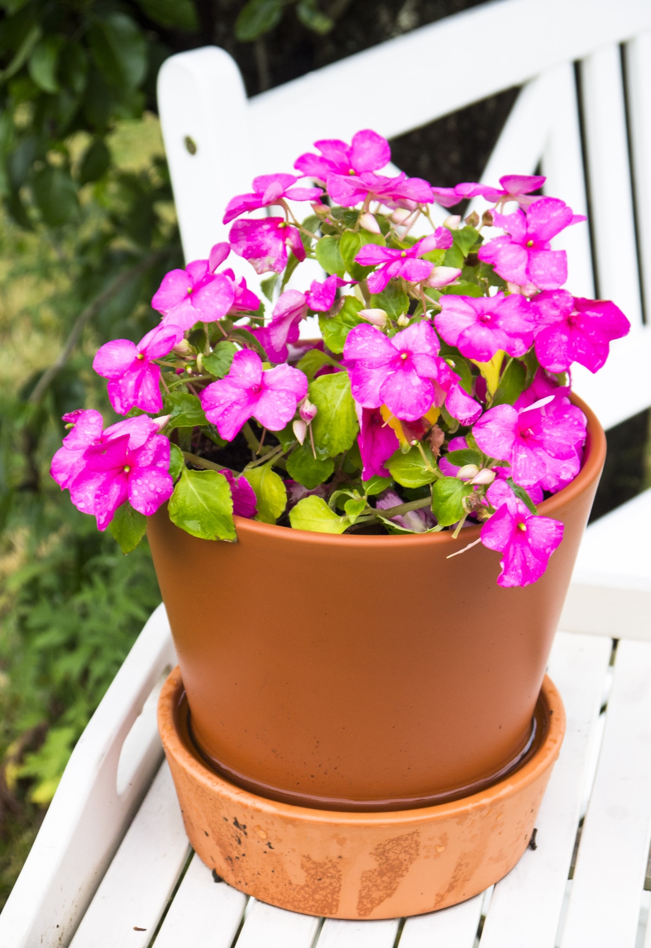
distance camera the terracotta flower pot 571 mm
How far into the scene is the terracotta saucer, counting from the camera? 612 mm
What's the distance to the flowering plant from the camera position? 543 mm
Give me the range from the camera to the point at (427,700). 586 mm
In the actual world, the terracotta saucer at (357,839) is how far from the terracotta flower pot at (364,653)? 97 mm
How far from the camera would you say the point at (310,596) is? 563 mm
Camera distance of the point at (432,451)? 575 mm
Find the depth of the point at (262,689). 596 mm
